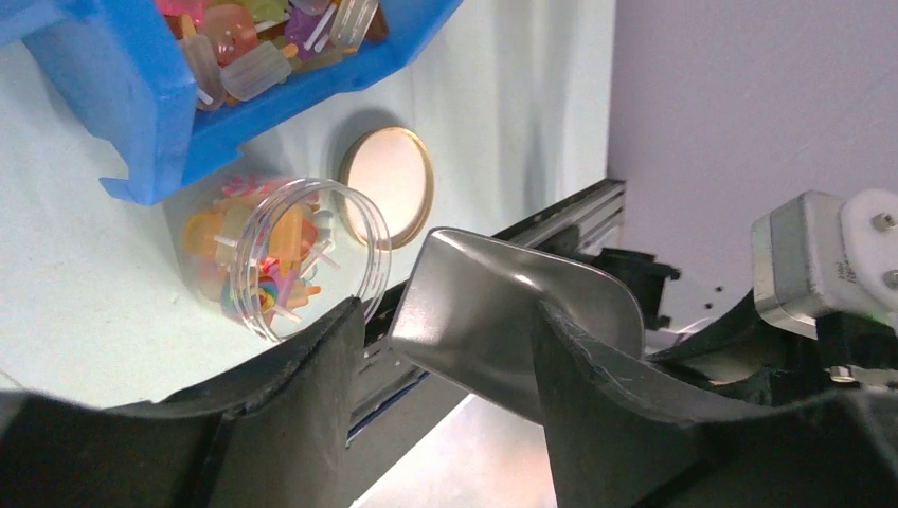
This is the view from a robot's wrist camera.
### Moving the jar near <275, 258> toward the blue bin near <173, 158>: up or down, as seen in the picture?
up

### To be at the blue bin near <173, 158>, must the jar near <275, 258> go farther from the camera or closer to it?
closer

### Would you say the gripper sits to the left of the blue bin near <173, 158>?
no

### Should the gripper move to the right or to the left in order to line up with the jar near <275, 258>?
left

